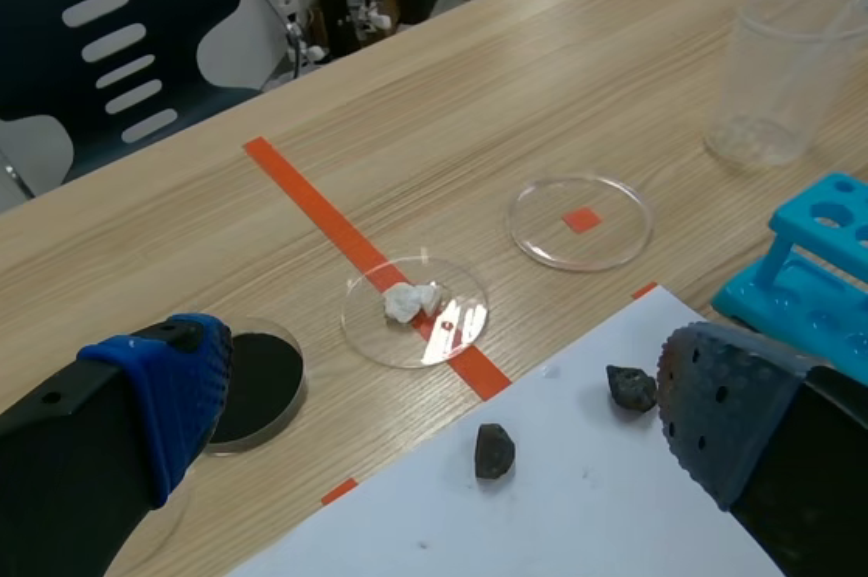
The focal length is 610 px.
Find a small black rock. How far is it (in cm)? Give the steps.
Location: (493, 445)
Edge pixels: (495, 424), (495, 478)
Size in the image = 478 - 424 = 54 px
Real size ~ 2.6 cm
Distance from the camera = focal length * real size / size in the image = 610 * 2.6 / 54 = 29.4 cm
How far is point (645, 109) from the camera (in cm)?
47.7
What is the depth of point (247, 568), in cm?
29.3
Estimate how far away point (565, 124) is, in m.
0.477
